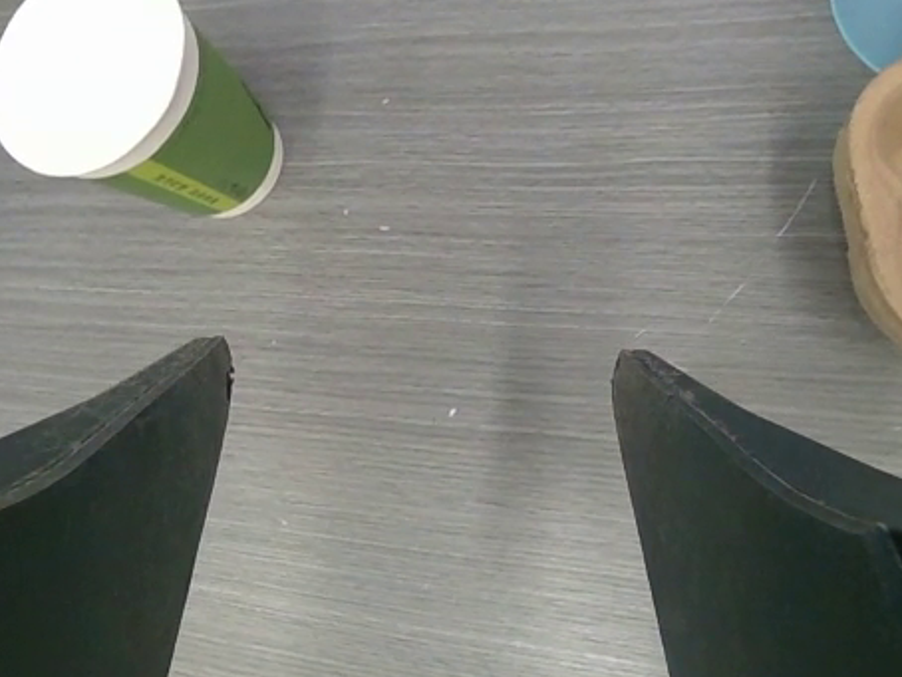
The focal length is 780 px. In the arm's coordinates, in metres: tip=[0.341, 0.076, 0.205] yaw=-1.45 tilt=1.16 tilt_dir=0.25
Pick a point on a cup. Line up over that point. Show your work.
Cup: pixel (108, 94)
Spot straight below the gripper: (551, 431)
Gap right in the picture ~ -0.147 m
Gap up in the picture ~ 0.119 m
Picture right, in the arm's axes = (cos(yaw), sin(yaw)) = (cos(-1.45), sin(-1.45)) = (0.121, -0.993)
Picture up, in the arm's axes = (-sin(yaw), cos(yaw)) = (0.993, 0.121)
Move = gap right * picture right + gap up * picture up = -0.147 * (0.121, -0.993) + 0.119 * (0.993, 0.121) = (0.100, 0.160) m
Goal = tip + move = (0.341, 0.076) + (0.100, 0.160) = (0.441, 0.236) m
Distance to move = sqrt(0.100**2 + 0.160**2) = 0.189 m
Already lined up (within 0.02 m)? 0.189 >= 0.02, so no
